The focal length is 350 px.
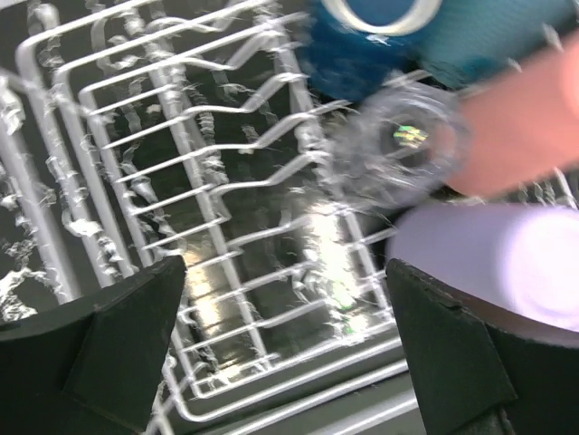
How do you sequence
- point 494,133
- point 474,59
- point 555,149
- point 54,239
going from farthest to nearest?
point 54,239 → point 474,59 → point 494,133 → point 555,149

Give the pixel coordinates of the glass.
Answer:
(403,149)

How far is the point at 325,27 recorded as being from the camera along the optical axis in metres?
0.23

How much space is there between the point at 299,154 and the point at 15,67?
10.30 inches

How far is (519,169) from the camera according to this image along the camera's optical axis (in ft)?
0.77

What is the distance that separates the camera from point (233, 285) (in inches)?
12.42

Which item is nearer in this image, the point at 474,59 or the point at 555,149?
the point at 555,149

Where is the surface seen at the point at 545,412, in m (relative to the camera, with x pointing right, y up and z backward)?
(0.046, -0.035, -0.064)

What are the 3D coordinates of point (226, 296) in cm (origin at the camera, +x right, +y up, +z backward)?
(-5.7, -6.8, -31.5)

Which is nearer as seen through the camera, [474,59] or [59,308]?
[59,308]

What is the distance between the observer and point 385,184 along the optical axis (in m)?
0.22

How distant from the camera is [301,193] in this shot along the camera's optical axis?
0.32 meters

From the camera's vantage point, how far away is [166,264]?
0.427 feet

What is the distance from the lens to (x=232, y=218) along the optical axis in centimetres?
31.6

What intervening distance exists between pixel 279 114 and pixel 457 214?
0.576 feet

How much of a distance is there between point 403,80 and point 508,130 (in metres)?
0.13

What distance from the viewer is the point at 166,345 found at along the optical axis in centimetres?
12.9

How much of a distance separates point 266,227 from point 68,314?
9.37 inches
